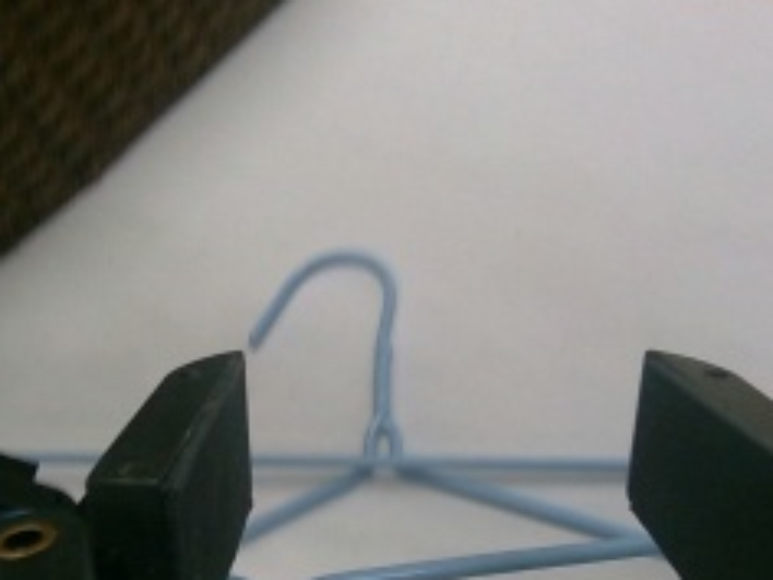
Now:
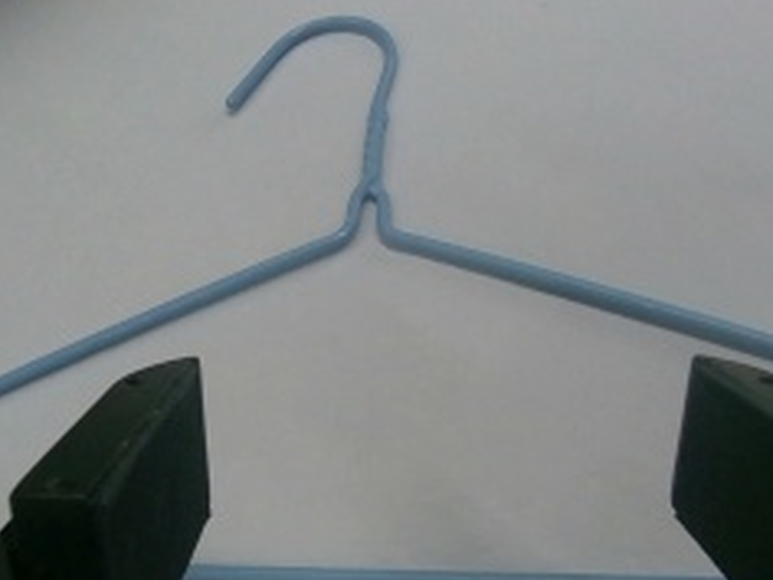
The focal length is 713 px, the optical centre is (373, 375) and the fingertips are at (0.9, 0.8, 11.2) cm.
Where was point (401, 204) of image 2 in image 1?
[409, 437]
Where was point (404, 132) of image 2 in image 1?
[407, 367]
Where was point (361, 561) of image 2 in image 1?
out of view
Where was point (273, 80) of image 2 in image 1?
[289, 312]
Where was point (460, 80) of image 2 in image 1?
[451, 311]
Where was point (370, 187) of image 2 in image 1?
[382, 421]
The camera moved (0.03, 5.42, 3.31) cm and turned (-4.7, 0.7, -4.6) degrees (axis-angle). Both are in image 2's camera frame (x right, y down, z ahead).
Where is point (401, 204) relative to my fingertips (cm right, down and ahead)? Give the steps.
Match in image 1: (409, 437)
Lens distortion: small
Corrected for the turn = (409, 437) rotated by (4.7, -0.7, 4.6) degrees = (397, 381)
Disparity in y = 381 - 204 = 177 px
Pixels from centre = 381 - 375 = 6 px
Depth = (focal length · move down - pixels from centre · move ahead) / disparity = (713 · 5.42 - 6 · 3.31) / 177 = (3864.46 - 19.86) / 177 = 3844.6 / 177 = 21.7 cm
Right of the camera = (x - centre x) · depth / focal length = (401 - 373) · 21.7 / 713 = 0.9 cm
Down from the camera = (y - centre y) · depth / focal length = (204 - 375) · 21.7 / 713 = -5.2 cm
From the fingertips = (right, down, depth) - fingertips = (0.9, -5.2, 21.7) - (0.9, 0.8, 11.2) = (0.0, -6.0, 10.5) cm
Between the fingers? no
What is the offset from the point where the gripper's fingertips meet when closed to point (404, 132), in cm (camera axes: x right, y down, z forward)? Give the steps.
Match in image 1: (407, 367)
Lens distortion: small
Corrected for the turn = (407, 367) rotated by (4.7, -0.7, 4.6) degrees = (401, 311)
Disparity in y = 311 - 132 = 179 px
Pixels from centre = 311 - 375 = -64 px
Depth = (focal length · move down - pixels from centre · move ahead) / disparity = (713 · 5.42 - (-64) · 3.31) / 179 = (3864.46 - (-211.84)) / 179 = 4076.3 / 179 = 22.8 cm
Right of the camera = (x - centre x) · depth / focal length = (404 - 373) · 22.8 / 713 = 1.0 cm
Down from the camera = (y - centre y) · depth / focal length = (132 - 375) · 22.8 / 713 = -7.8 cm
From the fingertips = (right, down, depth) - fingertips = (1.0, -7.8, 22.8) - (0.9, 0.8, 11.2) = (0.1, -8.6, 11.6) cm
Between the fingers? no
